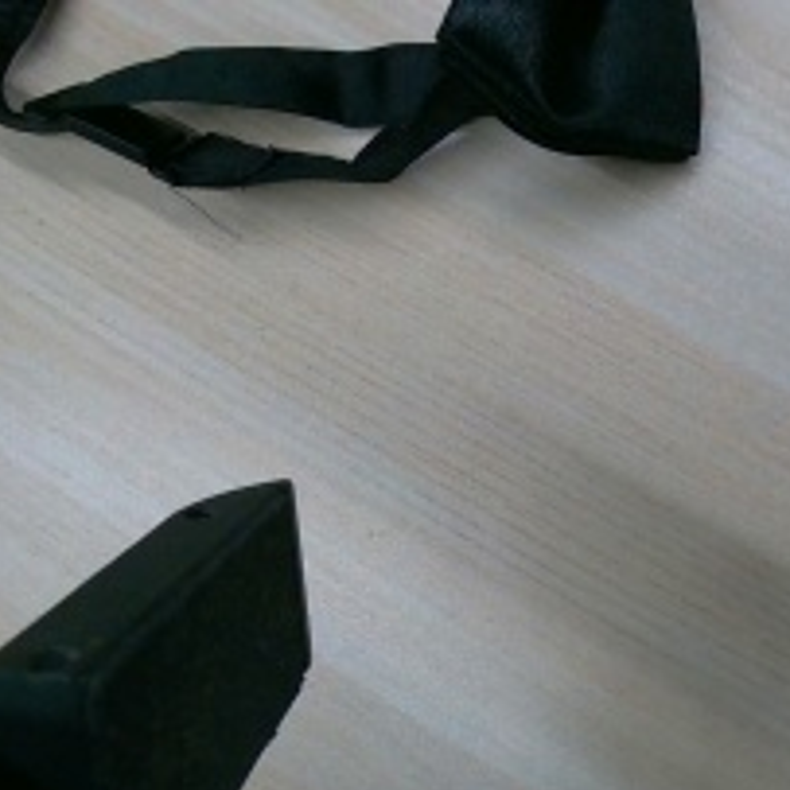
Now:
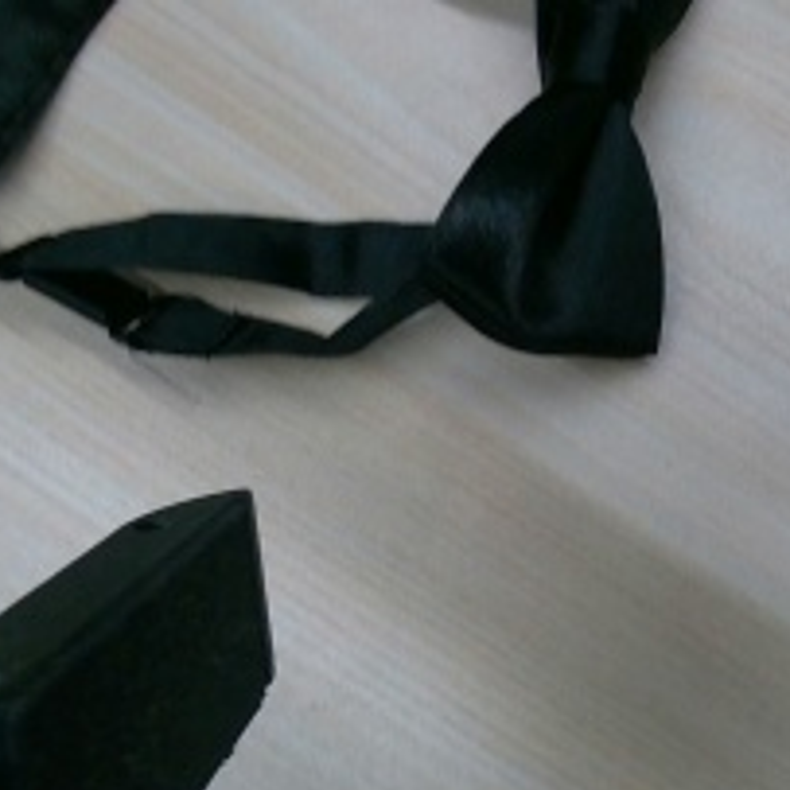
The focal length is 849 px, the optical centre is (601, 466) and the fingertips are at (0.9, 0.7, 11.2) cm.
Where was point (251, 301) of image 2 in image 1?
[284, 138]
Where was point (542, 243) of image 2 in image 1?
[568, 25]
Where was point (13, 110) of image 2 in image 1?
out of view
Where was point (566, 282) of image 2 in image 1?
[596, 67]
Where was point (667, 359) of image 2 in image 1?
[709, 162]
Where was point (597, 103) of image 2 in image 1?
out of view
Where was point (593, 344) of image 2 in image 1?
[631, 146]
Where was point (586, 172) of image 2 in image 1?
out of view
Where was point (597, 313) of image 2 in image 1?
[631, 107]
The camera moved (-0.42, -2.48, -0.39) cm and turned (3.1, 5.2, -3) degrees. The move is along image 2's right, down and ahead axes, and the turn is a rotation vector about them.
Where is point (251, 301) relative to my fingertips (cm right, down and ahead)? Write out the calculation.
In image 1: (284, 138)
Lens distortion: small
Corrected for the turn = (284, 138) rotated by (-3.1, -5.2, 3) degrees = (217, 160)
Shift in y = 160 − 301 = -141 px
Pixels from centre = 160 − 466 = -306 px
Depth = (focal length × move down − pixels from centre × move ahead) ÷ shift = (849 × (-2.48) − (-306) × (-0.39)) ÷ (-141) = (-2105.52 − 119.34) ÷ (-141) = -2224.86 ÷ (-141) = 15.8 cm
Right of the camera = (x − centre x) × depth ÷ focal length = (251 − 601) × 15.8 ÷ 849 = -6.5 cm
Down from the camera = (y − centre y) × depth ÷ focal length = (301 − 466) × 15.8 ÷ 849 = -3.1 cm
Offset = (right, down, depth) − fingertips = (-6.5, -3.1, 15.8) − (0.9, 0.7, 11.2) = (-7.4, -3.8, 4.6) cm
Between the fingers? no
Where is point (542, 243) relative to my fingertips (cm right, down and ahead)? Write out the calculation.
In image 1: (568, 25)
Lens distortion: small
Corrected for the turn = (568, 25) rotated by (-3.1, -5.2, 3) degrees = (514, 76)
Shift in y = 76 − 243 = -167 px
Pixels from centre = 76 − 466 = -390 px
Depth = (focal length × move down − pixels from centre × move ahead) ÷ shift = (849 × (-2.48) − (-390) × (-0.39)) ÷ (-167) = (-2105.52 − 152.1) ÷ (-167) = -2257.62 ÷ (-167) = 13.5 cm
Right of the camera = (x − centre x) × depth ÷ focal length = (542 − 601) × 13.5 ÷ 849 = -0.9 cm
Down from the camera = (y − centre y) × depth ÷ focal length = (243 − 466) × 13.5 ÷ 849 = -3.5 cm
Offset = (right, down, depth) − fingertips = (-0.9, -3.5, 13.5) − (0.9, 0.7, 11.2) = (-1.8, -4.2, 2.3) cm
Between the fingers? no
